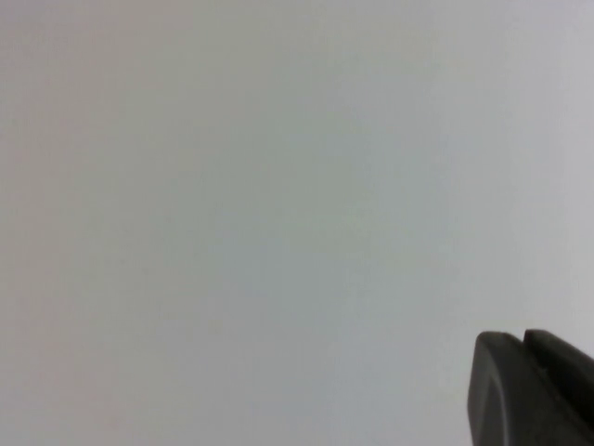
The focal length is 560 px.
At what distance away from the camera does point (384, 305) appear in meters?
0.43

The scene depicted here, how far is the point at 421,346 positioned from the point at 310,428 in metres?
0.11

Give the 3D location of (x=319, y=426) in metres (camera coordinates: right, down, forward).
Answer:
(0.020, 0.152, 0.435)

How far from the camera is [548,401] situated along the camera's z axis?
83 millimetres

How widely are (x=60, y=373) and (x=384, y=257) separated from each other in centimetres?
25.8

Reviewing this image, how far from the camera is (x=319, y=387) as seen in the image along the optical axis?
43.2 centimetres

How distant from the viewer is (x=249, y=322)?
42.4 centimetres

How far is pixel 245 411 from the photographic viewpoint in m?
0.43

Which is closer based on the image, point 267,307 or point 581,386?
point 581,386

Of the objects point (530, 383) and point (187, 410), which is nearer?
point (530, 383)

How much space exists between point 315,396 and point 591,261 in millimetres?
236

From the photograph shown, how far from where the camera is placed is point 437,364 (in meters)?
0.43

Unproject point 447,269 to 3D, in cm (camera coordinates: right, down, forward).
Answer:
(11.8, 3.0, 43.0)

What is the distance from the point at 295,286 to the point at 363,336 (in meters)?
0.07

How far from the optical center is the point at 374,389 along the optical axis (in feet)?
1.43

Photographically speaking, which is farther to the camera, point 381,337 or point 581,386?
point 381,337

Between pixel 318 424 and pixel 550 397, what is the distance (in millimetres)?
372

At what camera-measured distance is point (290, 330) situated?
42.7 centimetres

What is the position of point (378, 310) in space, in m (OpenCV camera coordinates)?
(0.065, 0.062, 0.430)

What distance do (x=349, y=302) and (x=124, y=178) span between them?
0.19 m

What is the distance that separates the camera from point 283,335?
427 mm
